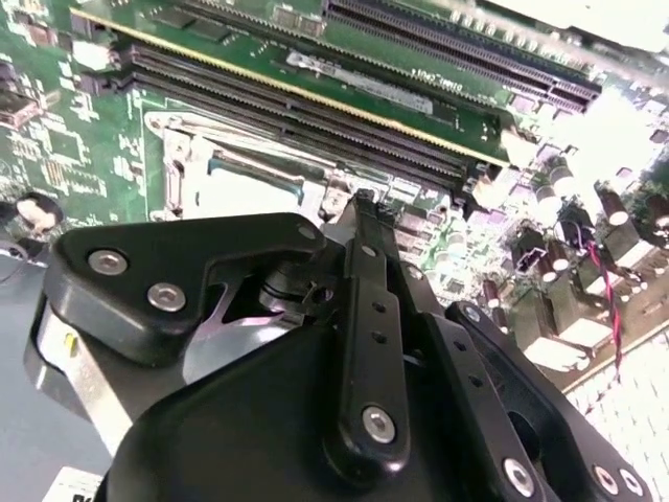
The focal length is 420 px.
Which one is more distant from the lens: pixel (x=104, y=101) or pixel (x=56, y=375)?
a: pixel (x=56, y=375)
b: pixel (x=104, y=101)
b: pixel (x=104, y=101)
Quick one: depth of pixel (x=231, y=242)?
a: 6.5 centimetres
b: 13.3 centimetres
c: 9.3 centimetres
c: 9.3 centimetres
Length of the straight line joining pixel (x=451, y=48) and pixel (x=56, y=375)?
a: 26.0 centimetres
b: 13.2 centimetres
b: 13.2 centimetres
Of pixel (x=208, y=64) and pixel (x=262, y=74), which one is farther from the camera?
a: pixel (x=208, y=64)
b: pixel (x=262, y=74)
a: pixel (x=208, y=64)
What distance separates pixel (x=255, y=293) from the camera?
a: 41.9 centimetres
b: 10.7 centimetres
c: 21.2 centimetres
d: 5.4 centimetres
b: 10.7 centimetres
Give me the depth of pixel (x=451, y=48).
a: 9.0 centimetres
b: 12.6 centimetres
b: 12.6 centimetres
